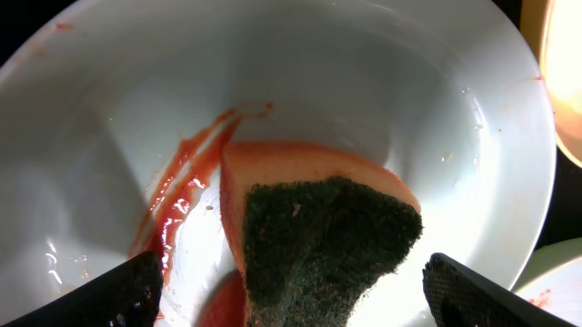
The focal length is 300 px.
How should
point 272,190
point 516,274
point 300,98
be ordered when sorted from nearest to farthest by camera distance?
point 272,190 → point 300,98 → point 516,274

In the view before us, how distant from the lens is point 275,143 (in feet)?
0.300

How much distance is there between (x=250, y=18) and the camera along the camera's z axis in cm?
7.7

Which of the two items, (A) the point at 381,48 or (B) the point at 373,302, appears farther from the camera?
(B) the point at 373,302

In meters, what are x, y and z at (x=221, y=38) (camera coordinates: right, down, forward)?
(-0.019, -0.033, 0.077)

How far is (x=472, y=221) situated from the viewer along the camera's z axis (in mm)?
121

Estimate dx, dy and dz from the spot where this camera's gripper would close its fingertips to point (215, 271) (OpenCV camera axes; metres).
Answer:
(-0.027, 0.005, 0.010)

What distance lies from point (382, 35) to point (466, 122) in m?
0.045

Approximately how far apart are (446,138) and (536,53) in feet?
0.118

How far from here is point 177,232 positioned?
9.6 centimetres

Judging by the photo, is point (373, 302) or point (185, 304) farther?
point (373, 302)

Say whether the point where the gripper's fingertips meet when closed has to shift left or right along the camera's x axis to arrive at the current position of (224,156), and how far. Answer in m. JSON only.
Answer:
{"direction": "left", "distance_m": 0.018}

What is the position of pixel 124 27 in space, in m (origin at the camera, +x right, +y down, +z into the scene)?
(-0.041, -0.033, 0.070)

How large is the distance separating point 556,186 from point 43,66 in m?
0.191

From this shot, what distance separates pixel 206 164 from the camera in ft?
0.295

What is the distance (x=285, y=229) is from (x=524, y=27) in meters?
0.099

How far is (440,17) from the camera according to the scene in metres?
0.087

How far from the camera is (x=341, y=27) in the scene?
0.084 metres

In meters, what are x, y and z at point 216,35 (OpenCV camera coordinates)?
(-0.020, -0.033, 0.076)

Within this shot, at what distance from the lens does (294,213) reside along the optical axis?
6.5 centimetres

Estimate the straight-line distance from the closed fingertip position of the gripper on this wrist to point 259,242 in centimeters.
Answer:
3.4

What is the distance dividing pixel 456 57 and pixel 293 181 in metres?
0.070

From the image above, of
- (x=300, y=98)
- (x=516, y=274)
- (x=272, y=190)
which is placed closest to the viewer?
(x=272, y=190)

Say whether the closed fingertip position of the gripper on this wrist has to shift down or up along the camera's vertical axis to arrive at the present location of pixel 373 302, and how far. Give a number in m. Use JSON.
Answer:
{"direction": "down", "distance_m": 0.028}

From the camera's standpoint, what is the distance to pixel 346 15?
0.083 metres

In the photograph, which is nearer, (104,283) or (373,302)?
(104,283)
